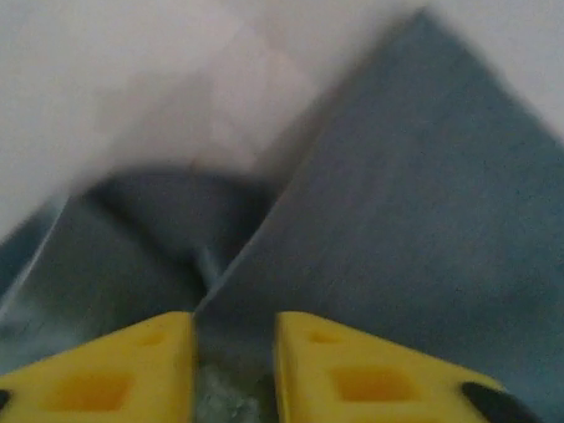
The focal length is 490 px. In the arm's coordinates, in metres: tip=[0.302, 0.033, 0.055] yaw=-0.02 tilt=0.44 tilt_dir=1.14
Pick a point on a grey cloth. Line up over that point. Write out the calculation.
Grey cloth: pixel (438, 227)
Spot straight below the gripper: (215, 292)
Gap right in the image ≈ 0.064 m
Gap up in the image ≈ 0.012 m
Image right, in the arm's axes = (cos(yaw), sin(yaw)) = (cos(-0.02), sin(-0.02)) = (1.000, -0.020)
Image up, in the arm's axes = (-sin(yaw), cos(yaw)) = (0.020, 1.000)
Move = gap right × image right + gap up × image up = 0.064 × (1.000, -0.020) + 0.012 × (0.020, 1.000) = (0.064, 0.011) m
New position = tip + move = (0.302, 0.033) + (0.064, 0.011) = (0.366, 0.044) m
Distance to move = √(0.064² + 0.011²) = 0.065 m
Lined up to begin with (within 0.02 m)? 0.065 ≥ 0.02, so no
